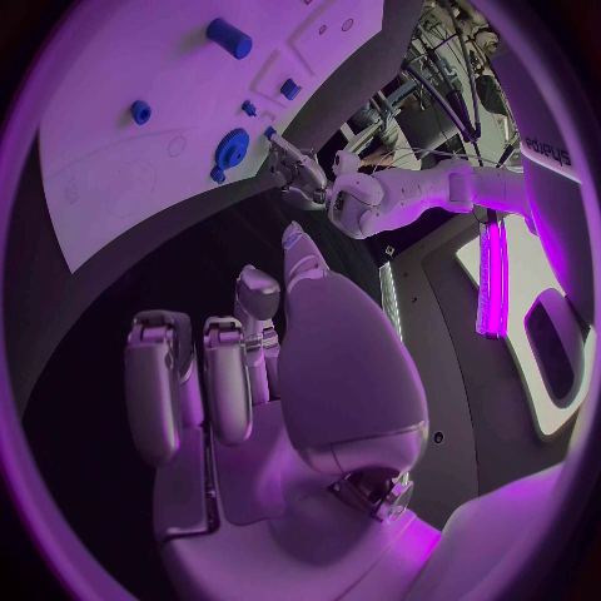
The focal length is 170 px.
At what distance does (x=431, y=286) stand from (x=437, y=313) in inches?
14.96

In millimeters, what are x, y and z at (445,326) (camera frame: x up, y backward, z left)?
(-211, -1300, -1498)

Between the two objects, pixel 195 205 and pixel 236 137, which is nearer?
pixel 236 137

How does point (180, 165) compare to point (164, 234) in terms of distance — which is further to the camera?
point (164, 234)

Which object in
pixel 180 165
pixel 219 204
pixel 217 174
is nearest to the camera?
pixel 180 165

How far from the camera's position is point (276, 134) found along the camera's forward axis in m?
0.254

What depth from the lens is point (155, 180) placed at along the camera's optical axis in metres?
0.139

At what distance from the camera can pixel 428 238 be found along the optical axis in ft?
6.940

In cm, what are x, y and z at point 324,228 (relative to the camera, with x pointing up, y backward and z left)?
(62.3, -175.9, -31.4)

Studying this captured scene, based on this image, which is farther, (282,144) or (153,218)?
(282,144)

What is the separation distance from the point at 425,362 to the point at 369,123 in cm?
190.0

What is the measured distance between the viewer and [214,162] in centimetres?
21.1

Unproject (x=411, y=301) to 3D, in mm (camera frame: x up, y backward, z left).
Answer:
(-10, -1787, -1409)

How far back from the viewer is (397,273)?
2227 millimetres

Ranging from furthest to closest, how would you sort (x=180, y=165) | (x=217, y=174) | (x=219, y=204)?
(x=219, y=204)
(x=217, y=174)
(x=180, y=165)

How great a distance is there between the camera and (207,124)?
142mm

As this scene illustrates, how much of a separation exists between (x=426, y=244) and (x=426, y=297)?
3.008 feet

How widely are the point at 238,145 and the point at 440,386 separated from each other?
1759mm

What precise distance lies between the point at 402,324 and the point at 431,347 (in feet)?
1.421

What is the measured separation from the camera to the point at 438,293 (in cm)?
154.0

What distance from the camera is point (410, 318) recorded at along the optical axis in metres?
1.675

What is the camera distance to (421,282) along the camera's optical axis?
1.819 m

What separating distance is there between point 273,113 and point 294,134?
158 millimetres
